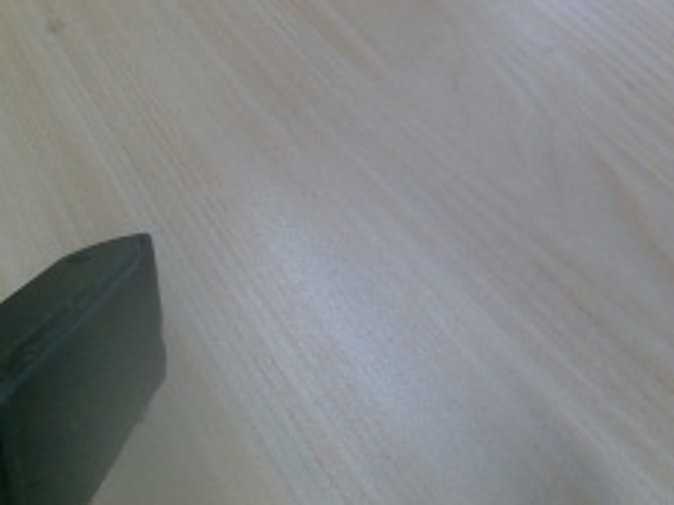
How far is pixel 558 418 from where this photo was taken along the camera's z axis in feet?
0.467

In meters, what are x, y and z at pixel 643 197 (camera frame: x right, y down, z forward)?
(0.087, -0.016, 0.171)

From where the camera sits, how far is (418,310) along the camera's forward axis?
15.7cm

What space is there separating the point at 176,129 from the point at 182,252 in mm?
41

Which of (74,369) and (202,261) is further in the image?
(202,261)

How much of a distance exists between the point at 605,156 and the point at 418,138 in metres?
0.055

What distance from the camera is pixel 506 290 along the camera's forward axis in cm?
15.9

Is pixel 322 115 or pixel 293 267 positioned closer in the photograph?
pixel 293 267

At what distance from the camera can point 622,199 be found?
0.559 ft

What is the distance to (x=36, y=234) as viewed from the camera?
0.561ft

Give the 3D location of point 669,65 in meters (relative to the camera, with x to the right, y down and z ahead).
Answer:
(0.109, -0.061, 0.195)

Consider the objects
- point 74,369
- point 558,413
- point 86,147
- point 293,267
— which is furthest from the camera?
point 86,147

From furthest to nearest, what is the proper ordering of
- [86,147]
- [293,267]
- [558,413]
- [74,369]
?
1. [86,147]
2. [293,267]
3. [558,413]
4. [74,369]

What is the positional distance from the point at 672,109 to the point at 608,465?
113 mm

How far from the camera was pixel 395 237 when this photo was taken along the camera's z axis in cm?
16.7

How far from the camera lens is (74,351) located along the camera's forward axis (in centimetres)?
7.3

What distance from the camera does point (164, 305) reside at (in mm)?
160

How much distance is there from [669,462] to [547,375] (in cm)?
3.2

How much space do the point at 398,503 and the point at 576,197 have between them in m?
0.094

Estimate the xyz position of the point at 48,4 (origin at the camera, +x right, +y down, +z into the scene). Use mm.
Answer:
(-95, -82, 215)

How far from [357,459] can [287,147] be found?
0.088 meters

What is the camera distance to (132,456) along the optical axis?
0.143 meters

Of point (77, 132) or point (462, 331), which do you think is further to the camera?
point (77, 132)
